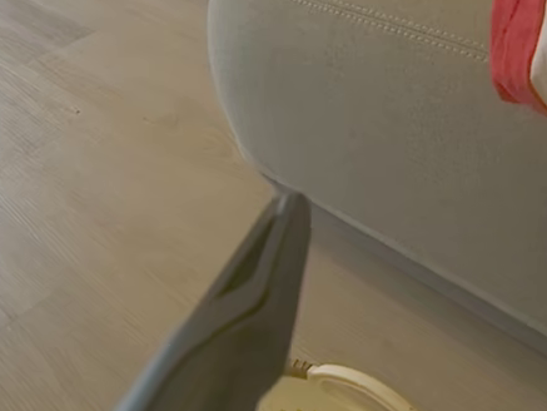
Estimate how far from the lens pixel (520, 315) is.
I'd say 47.8 cm.
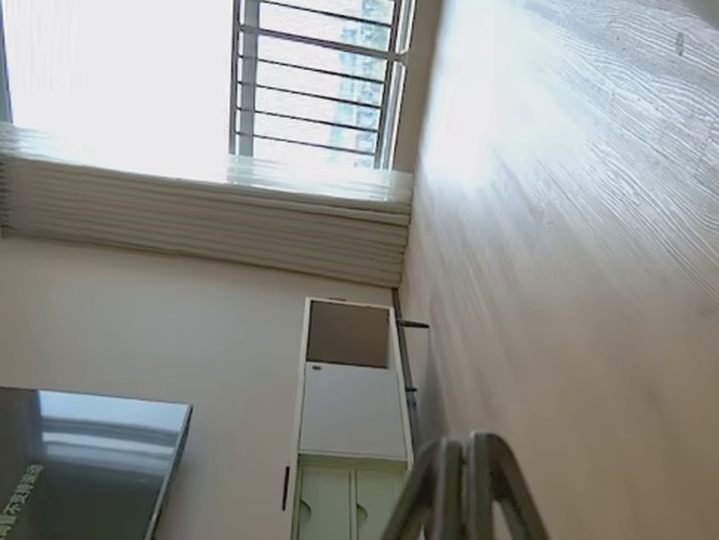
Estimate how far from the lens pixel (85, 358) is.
I'd say 282.9 cm.
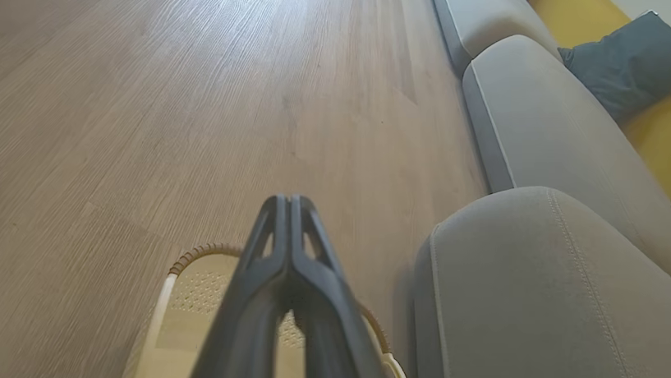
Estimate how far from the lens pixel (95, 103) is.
I'd say 57.8 cm.
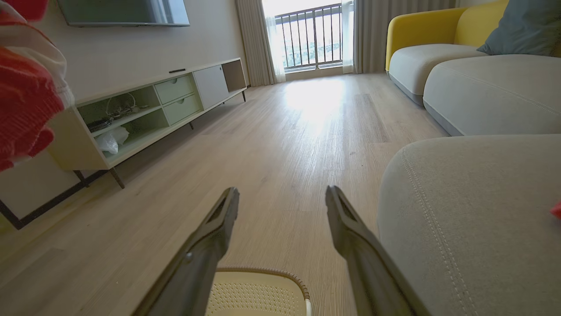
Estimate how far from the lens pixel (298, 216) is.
I'd say 79.9 cm.
